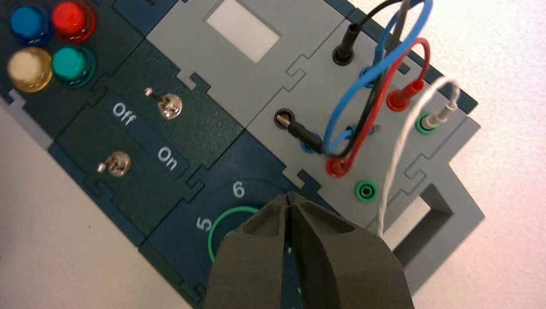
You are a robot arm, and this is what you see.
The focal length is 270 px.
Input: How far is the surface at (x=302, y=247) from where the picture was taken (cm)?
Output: 11.0 centimeters
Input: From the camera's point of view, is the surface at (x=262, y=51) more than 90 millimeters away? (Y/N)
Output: Y
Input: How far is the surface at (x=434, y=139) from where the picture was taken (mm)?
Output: 168 millimeters
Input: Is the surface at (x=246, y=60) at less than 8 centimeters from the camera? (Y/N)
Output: N
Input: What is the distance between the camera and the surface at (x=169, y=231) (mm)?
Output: 180 millimeters
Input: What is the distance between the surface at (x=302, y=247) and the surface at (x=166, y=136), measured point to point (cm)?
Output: 12.3 centimeters
